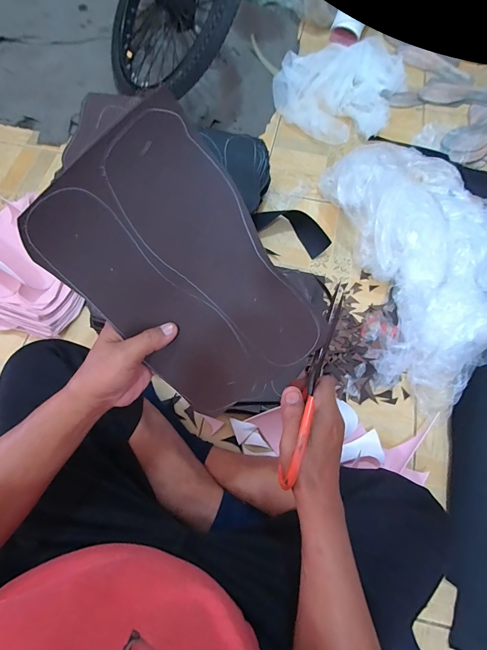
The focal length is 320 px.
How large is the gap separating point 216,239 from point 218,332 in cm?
9.7

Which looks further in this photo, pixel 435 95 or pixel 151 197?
pixel 435 95

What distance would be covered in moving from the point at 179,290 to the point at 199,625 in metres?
0.296

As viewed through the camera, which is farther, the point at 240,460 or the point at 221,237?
the point at 240,460

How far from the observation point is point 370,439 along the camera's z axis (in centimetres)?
57.8

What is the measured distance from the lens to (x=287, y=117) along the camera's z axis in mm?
907

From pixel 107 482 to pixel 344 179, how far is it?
28.81 inches

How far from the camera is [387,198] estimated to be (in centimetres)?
68.7

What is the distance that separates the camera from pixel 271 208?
0.786 m

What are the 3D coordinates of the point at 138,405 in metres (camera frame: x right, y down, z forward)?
(-0.159, 0.122, 0.486)

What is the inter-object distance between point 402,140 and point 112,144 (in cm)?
89.5

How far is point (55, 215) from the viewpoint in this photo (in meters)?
0.264

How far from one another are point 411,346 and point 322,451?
0.390 m

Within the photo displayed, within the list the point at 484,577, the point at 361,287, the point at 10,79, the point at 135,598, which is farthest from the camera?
the point at 10,79

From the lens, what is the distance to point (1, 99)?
0.894 m

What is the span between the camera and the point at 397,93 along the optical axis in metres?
0.929

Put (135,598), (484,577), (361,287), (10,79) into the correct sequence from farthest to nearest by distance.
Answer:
(10,79)
(361,287)
(484,577)
(135,598)

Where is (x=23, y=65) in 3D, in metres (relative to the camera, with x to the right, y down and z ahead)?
(-0.639, -0.753, 0.933)

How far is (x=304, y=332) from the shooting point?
326mm

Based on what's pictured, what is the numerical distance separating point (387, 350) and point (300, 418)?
15.61 inches

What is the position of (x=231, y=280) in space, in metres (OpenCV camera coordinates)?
(-0.012, -0.046, 0.332)

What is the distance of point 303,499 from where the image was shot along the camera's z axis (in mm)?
313

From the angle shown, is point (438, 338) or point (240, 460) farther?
point (438, 338)
